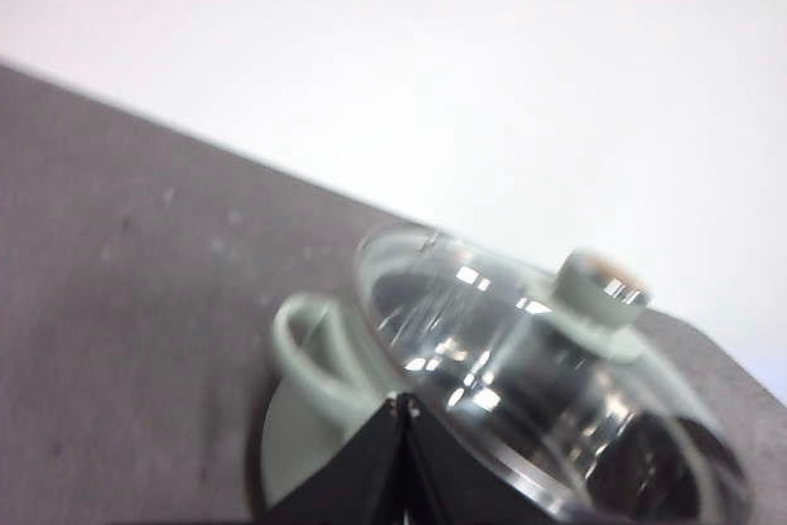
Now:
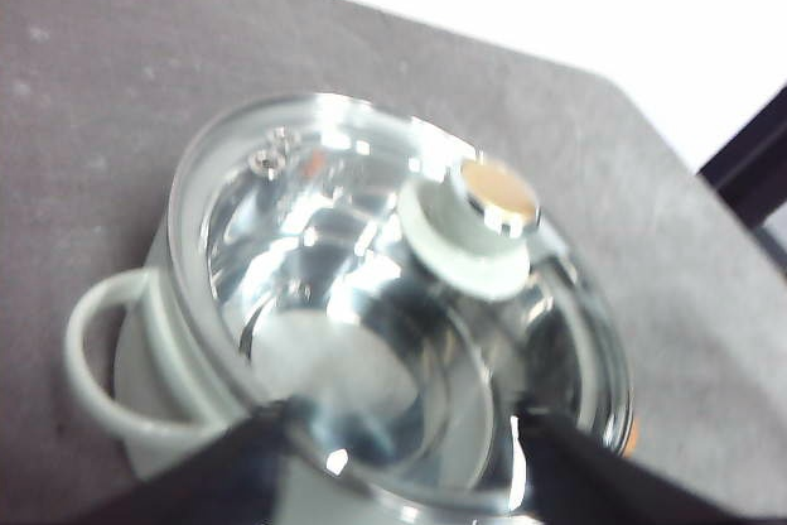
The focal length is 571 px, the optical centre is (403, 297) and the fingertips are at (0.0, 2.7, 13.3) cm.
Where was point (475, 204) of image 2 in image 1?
[596, 278]
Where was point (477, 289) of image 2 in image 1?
[600, 345]
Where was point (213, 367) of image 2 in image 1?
[379, 346]
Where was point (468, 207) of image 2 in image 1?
[591, 282]
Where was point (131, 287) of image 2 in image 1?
[315, 311]
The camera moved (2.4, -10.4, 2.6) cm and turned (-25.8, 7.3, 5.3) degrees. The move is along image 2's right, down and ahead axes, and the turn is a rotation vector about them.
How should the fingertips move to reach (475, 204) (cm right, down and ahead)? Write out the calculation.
In image 1: (596, 278)
Lens distortion: small
Corrected for the turn = (596, 278) rotated by (25.8, -7.3, -5.3) degrees = (521, -14)
Shift in y = -14 - 204 = -218 px
Pixels from centre = -14 - 297 = -311 px
Depth = (focal length × move down - pixels from centre × move ahead) / shift = (571 × (-10.4) - (-311) × 2.6) / (-218) = (-5938.4 - (-808.6)) / (-218) = -5129.8 / (-218) = 23.5 cm
Right of the camera = (x - centre x) × depth / focal length = (475 - 403) × 23.5 / 571 = 3.0 cm
Down from the camera = (y - centre y) × depth / focal length = (204 - 297) × 23.5 / 571 = -3.8 cm
Offset = (right, down, depth) - fingertips = (3.0, -3.8, 23.5) - (0.0, 2.7, 13.3) = (3.0, -6.5, 10.2) cm
Between the fingers? no
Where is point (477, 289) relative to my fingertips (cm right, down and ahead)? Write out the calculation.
In image 1: (600, 345)
Lens distortion: small
Corrected for the turn = (600, 345) rotated by (25.8, -7.3, -5.3) degrees = (523, 65)
Shift in y = 65 - 289 = -224 px
Pixels from centre = 65 - 297 = -232 px
Depth = (focal length × move down - pixels from centre × move ahead) / shift = (571 × (-10.4) - (-232) × 2.6) / (-224) = (-5938.4 - (-603.2)) / (-224) = -5335.2 / (-224) = 23.8 cm
Right of the camera = (x - centre x) × depth / focal length = (477 - 403) × 23.8 / 571 = 3.1 cm
Down from the camera = (y - centre y) × depth / focal length = (289 - 297) × 23.8 / 571 = -0.3 cm
Offset = (right, down, depth) - fingertips = (3.1, -0.3, 23.8) - (0.0, 2.7, 13.3) = (3.1, -3.0, 10.5) cm
Between the fingers? no
